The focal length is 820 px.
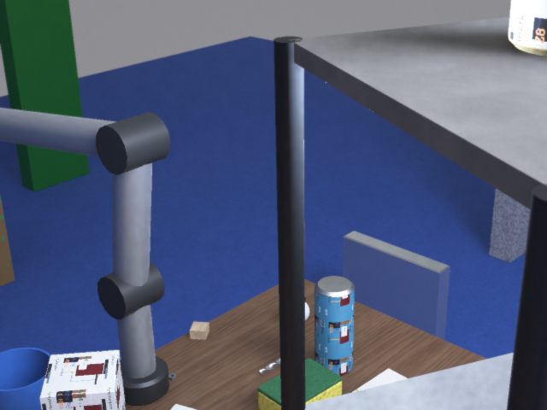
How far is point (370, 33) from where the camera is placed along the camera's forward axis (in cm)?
51.3

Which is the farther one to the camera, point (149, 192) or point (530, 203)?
point (149, 192)

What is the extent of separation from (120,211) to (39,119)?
0.549ft

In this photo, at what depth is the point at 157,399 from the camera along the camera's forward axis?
108.7cm

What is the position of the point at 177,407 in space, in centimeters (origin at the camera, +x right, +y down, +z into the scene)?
(-12.6, 26.4, 107.1)

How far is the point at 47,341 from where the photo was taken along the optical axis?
2847mm

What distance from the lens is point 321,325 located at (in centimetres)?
110.2

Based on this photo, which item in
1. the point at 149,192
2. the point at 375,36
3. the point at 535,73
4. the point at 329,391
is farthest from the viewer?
the point at 329,391

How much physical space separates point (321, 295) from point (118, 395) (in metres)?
0.347

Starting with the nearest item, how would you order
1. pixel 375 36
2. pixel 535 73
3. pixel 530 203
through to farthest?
pixel 530 203
pixel 535 73
pixel 375 36

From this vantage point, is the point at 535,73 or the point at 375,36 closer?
the point at 535,73

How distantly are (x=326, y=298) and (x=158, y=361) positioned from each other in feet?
0.802

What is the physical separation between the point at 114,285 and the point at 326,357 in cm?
30.8

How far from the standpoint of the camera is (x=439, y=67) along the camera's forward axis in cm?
43.4

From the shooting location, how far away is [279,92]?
1.672 ft

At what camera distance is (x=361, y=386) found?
108.1 cm

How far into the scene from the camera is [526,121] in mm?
350

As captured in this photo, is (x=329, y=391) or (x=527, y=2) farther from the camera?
(x=329, y=391)

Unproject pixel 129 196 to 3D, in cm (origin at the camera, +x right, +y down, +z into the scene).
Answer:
(-16.8, -0.9, 95.6)

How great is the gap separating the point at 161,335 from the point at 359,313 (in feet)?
5.562

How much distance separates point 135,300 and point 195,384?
0.175 metres

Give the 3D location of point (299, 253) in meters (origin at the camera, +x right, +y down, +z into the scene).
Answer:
(0.018, 0.033, 0.555)

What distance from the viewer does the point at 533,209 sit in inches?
11.04
